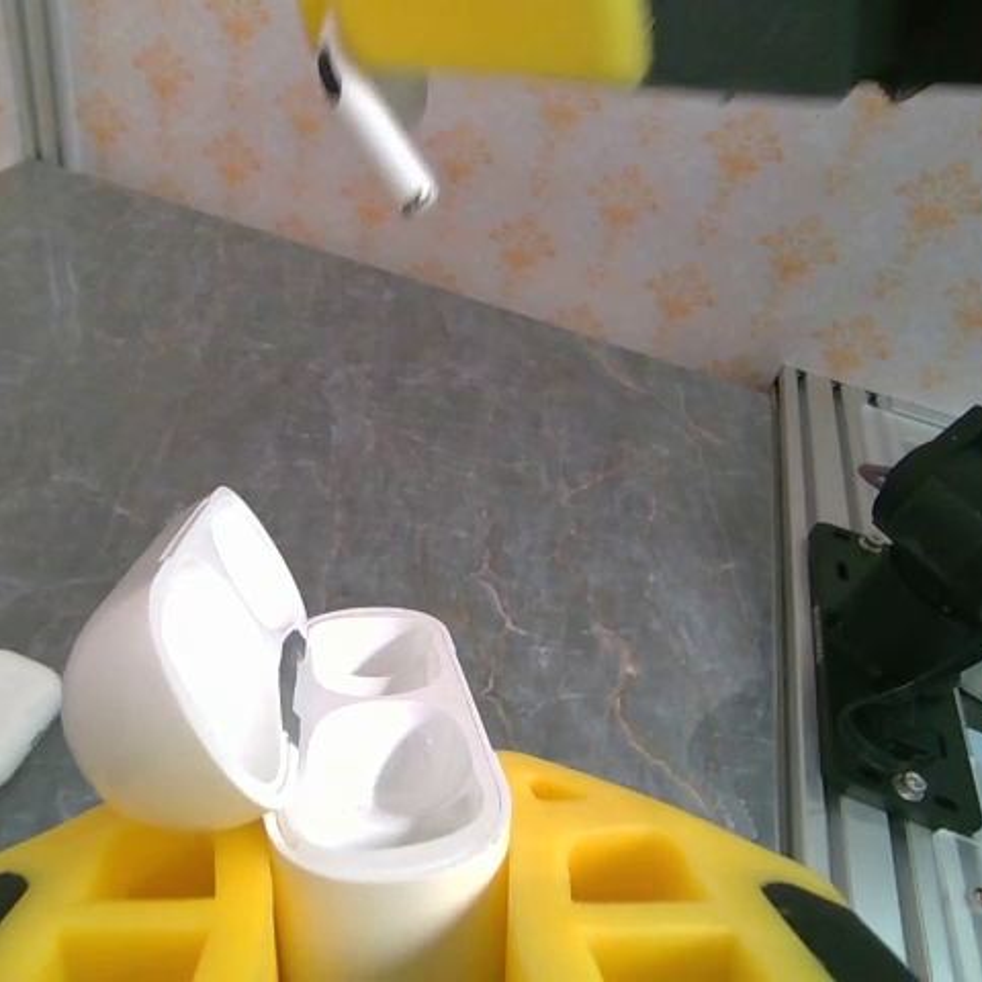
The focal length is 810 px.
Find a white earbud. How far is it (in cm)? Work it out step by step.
Location: (361, 107)
Endpoints: (319, 41), (424, 207)
Size in the image = √((424 − 319)² + (207 − 41)²) = 196 px
Physical size ≈ 2.7 cm
Distance = focal length × physical size ÷ size in the image = 810 × 2.7 ÷ 196 = 11.2 cm
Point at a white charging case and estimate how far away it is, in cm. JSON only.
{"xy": [219, 710], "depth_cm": 6.2}
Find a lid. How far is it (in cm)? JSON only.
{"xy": [179, 676], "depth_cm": 5.8}
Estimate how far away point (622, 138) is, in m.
0.62
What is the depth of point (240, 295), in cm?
63.1
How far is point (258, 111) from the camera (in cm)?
71.3
